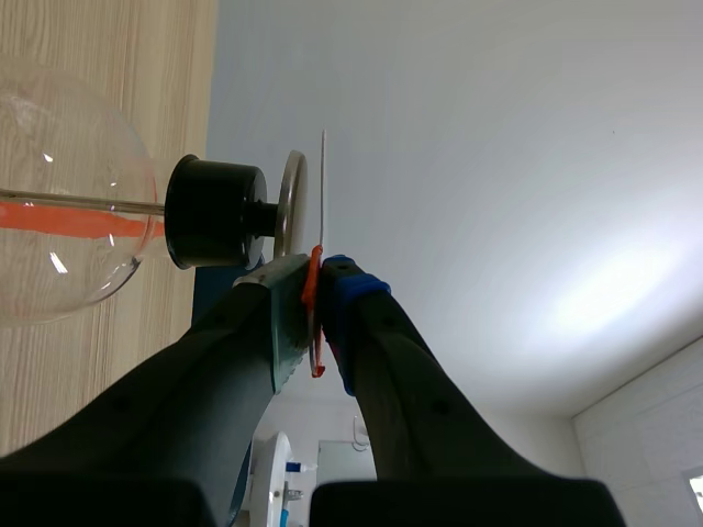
Query: I need to know which of point column 256, row 75 and point column 621, row 414 is farther from the camera.
Result: point column 621, row 414
Query: Checking: how far is point column 345, row 198 from my camera right now? I need it in feet. Number only.
Result: 4.2
Query: Checking: how far is point column 621, row 414 from point column 256, row 75? I need it in feet. Number only.
Result: 8.2
